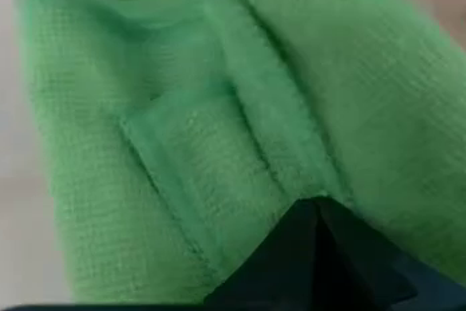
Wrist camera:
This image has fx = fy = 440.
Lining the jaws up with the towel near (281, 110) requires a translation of 0.7cm left and 2.5cm up.
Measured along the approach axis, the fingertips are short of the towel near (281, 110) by 1.2cm.
